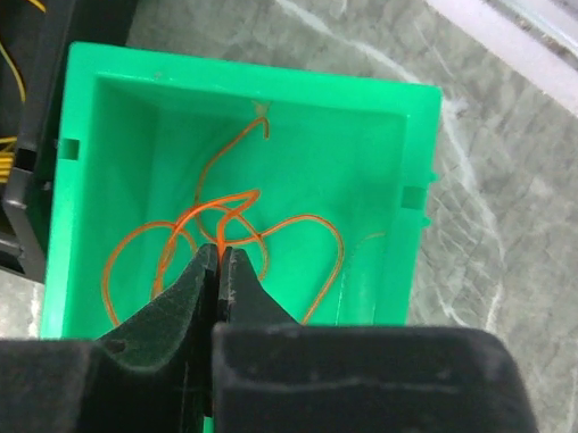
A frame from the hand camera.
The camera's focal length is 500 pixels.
point (139, 202) camera depth: 21.8 cm
point (338, 311) camera depth: 23.8 cm
point (27, 322) camera depth: 24.0 cm
point (531, 299) camera depth: 24.3 cm
point (448, 10) camera depth: 23.9 cm
point (263, 84) camera depth: 15.5 cm
real distance point (139, 202) to point (448, 10): 17.2 cm
point (118, 331) distance to camera: 8.3 cm
